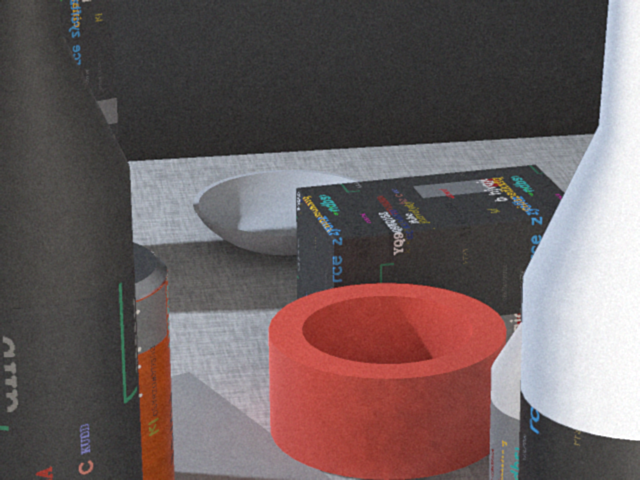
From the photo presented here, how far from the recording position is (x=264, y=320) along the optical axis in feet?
3.885

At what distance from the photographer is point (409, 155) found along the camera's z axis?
1.415m

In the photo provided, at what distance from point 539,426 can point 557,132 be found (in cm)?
78.4

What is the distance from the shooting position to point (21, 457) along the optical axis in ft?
2.744

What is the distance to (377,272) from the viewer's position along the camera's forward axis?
1.107 metres

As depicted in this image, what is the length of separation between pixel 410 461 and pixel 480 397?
4.2 cm

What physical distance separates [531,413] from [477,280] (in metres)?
0.384

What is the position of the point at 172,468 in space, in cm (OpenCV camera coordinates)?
(-6.2, 9.6, 98.7)

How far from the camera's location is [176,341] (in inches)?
45.70

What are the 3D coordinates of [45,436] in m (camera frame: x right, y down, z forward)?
(-0.097, 0.069, 0.834)

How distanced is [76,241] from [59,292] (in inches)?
0.75

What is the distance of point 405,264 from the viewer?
1.110 m

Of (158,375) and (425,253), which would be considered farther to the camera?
(425,253)

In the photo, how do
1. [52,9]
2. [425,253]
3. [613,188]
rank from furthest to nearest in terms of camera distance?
[425,253] → [52,9] → [613,188]

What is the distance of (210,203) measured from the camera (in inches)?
50.98

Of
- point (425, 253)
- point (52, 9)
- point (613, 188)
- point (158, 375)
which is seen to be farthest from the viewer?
point (425, 253)

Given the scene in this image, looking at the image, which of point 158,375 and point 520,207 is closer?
point 158,375

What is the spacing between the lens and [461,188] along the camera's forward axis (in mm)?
1157

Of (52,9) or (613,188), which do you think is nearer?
(613,188)

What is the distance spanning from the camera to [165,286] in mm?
956

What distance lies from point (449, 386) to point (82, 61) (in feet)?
0.914

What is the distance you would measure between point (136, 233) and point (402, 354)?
0.252m

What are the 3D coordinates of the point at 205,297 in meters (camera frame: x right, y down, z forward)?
(-0.059, 0.030, 1.212)
